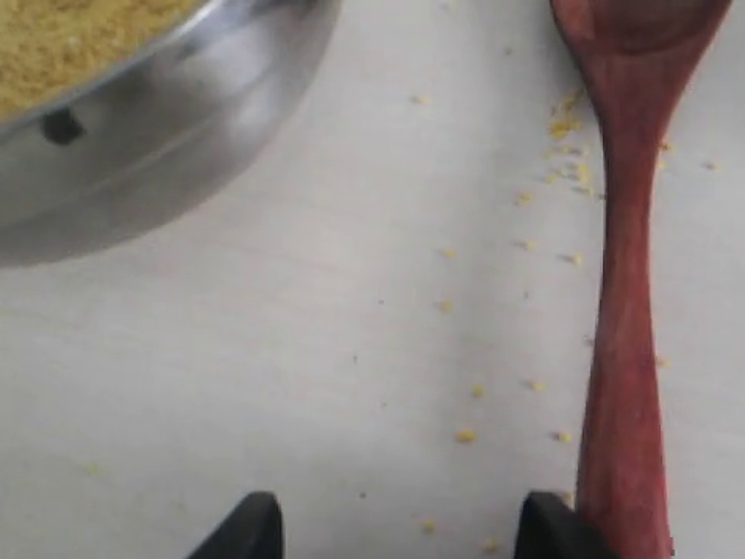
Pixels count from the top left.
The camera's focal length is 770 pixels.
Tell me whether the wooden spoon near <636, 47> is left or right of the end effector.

Right, that's it.

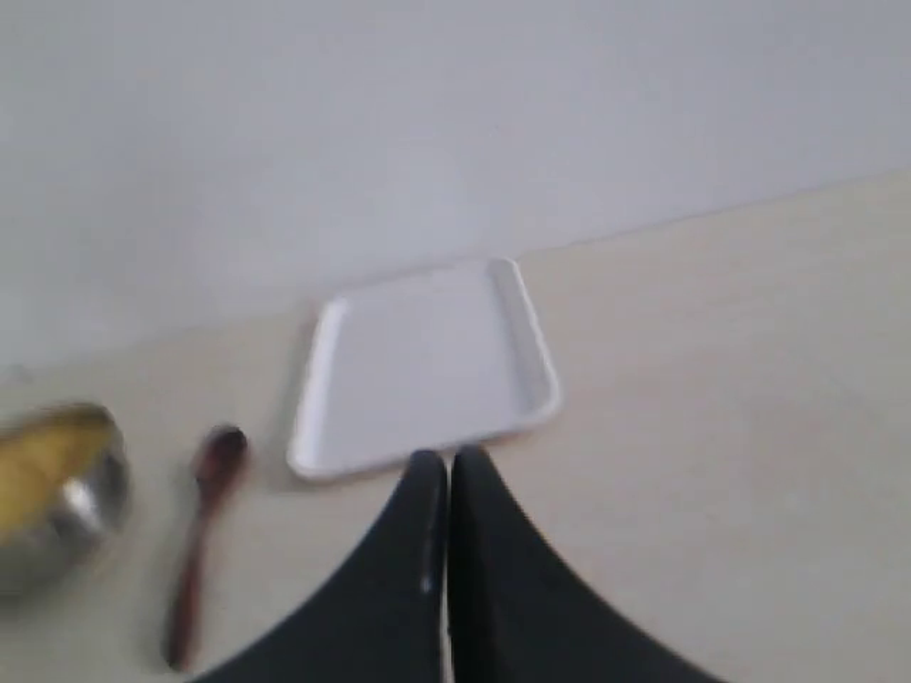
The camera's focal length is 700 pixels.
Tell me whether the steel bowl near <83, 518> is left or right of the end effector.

Left, that's it.

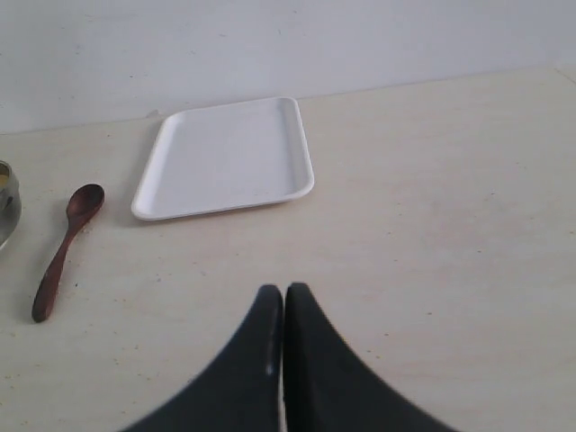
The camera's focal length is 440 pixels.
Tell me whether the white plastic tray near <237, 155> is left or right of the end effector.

Left, that's it.

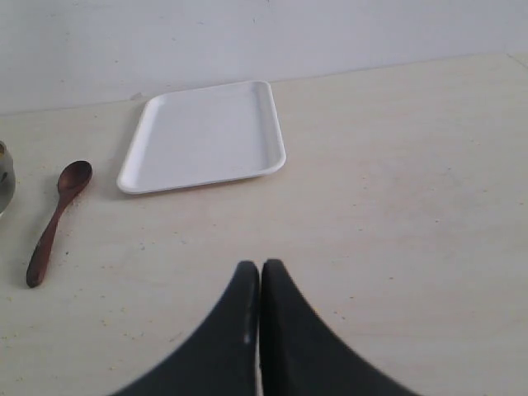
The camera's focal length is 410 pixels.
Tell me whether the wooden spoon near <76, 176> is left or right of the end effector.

Left, that's it.

